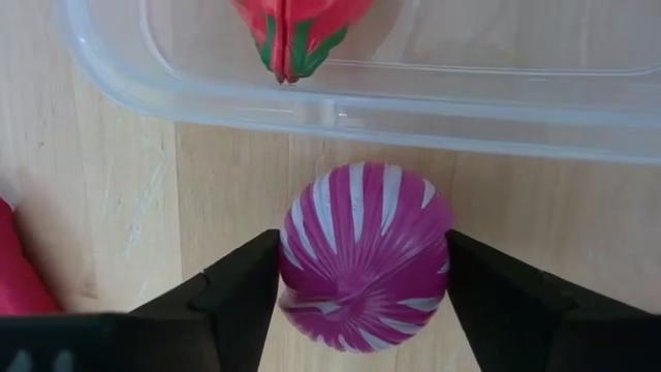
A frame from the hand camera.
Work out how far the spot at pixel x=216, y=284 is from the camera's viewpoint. 2.7 inches from the camera.
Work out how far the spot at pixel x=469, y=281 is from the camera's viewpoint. 3.4 inches from the camera.
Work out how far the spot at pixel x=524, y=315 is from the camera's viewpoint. 2.6 inches from the camera.
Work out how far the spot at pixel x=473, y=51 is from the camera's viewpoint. 4.0 inches from the camera.
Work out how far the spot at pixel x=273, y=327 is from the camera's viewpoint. 5.6 inches from the camera.
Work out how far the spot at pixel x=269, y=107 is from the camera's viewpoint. 4.8 inches from the camera.
